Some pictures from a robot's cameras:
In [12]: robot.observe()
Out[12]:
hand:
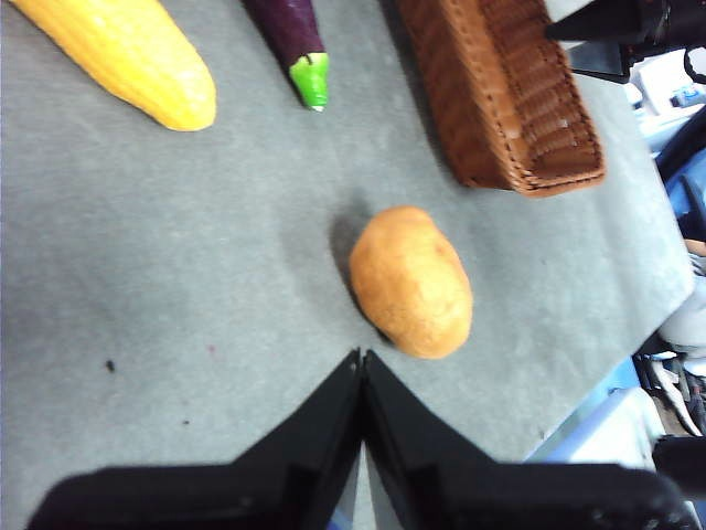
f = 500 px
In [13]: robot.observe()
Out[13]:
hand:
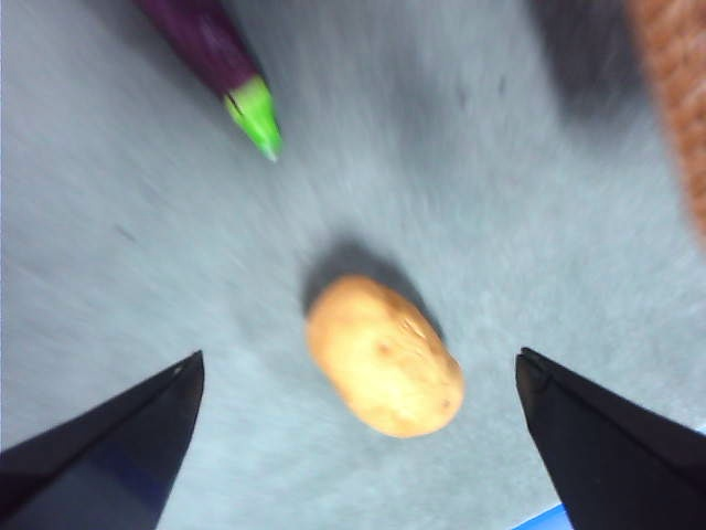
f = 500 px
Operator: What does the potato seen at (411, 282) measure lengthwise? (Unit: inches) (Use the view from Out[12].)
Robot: 3.6 in
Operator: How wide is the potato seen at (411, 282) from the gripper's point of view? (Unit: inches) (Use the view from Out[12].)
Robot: 2.5 in
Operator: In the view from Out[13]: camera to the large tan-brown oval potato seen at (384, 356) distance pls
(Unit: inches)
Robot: 9.2 in
